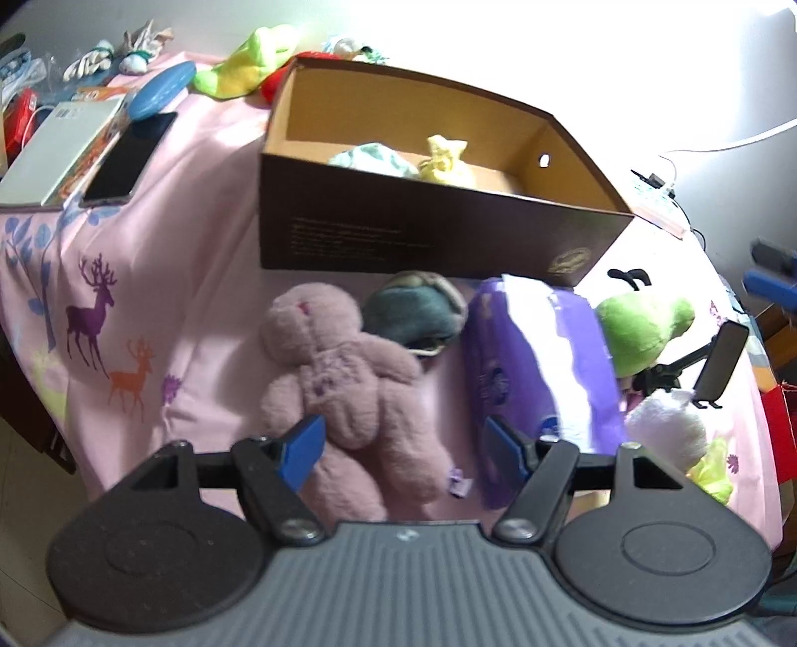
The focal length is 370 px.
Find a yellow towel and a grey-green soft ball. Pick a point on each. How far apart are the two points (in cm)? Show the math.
Yellow towel: pixel (445, 161), depth: about 34.1 cm
Grey-green soft ball: pixel (414, 311), depth: about 24.0 cm
Offset in the image plane: about 16.0 cm
Depth offset = 34.1 - 24.0 = 10.1 cm
Straight-line distance = sqrt(offset in the image plane^2 + depth offset^2) = sqrt(16.0^2 + 10.1^2) = 18.9 cm
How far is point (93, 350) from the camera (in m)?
0.26
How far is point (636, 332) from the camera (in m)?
0.28
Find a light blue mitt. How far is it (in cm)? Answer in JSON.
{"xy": [372, 157], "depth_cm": 36.7}
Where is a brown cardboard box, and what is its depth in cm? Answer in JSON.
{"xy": [429, 234], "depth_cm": 26.7}
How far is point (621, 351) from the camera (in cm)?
28.4
